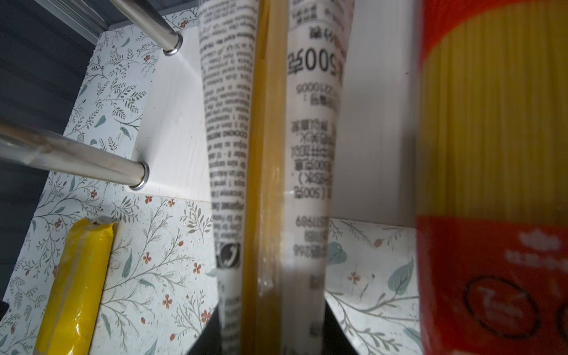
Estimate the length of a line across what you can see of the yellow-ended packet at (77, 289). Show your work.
Real size ~ 7.2 cm
Edge pixels: (53, 284), (101, 295)
Size in pixels = sqrt((101 - 53)**2 + (295 - 284)**2) = 49 px
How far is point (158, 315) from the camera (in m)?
0.24
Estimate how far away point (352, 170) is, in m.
0.15
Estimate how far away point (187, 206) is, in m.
0.27
